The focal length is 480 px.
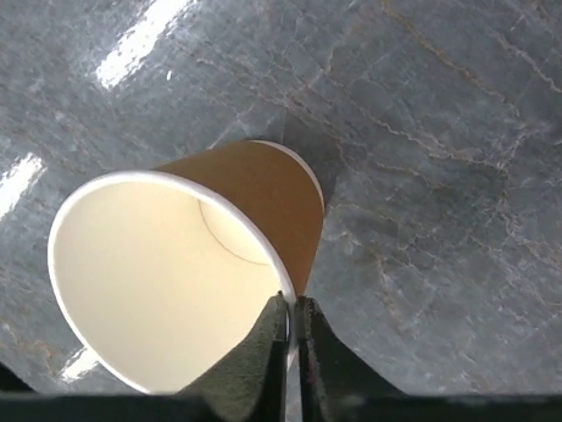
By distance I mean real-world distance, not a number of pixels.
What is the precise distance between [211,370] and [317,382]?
0.068 feet

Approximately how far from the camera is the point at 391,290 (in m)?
0.25

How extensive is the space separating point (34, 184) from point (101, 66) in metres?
0.08

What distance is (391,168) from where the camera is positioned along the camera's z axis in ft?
0.72

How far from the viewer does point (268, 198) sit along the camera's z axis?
16.1 cm

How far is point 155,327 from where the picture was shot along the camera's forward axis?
18.9 centimetres

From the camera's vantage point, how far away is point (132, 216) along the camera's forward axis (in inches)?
7.25

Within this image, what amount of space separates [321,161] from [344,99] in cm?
3.1

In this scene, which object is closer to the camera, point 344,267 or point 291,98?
point 291,98

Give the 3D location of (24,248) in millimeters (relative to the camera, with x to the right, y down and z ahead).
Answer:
(-149, 22, 281)

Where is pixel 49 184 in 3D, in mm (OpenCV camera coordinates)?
(-124, -14, 260)

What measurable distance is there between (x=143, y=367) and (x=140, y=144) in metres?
0.11

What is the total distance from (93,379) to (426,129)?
26.3cm

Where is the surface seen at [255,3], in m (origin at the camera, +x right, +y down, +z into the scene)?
(-0.010, -0.087, 0.205)

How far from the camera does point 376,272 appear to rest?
0.800 ft

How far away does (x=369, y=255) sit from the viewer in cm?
24.0

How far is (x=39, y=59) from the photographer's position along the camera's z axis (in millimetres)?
234

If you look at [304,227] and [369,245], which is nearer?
[304,227]

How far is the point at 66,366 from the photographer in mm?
315

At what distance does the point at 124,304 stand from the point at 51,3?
141 millimetres

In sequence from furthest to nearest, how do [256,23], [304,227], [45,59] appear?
[45,59], [256,23], [304,227]

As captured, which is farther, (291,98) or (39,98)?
(39,98)

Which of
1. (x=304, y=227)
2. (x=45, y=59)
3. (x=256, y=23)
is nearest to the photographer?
(x=304, y=227)
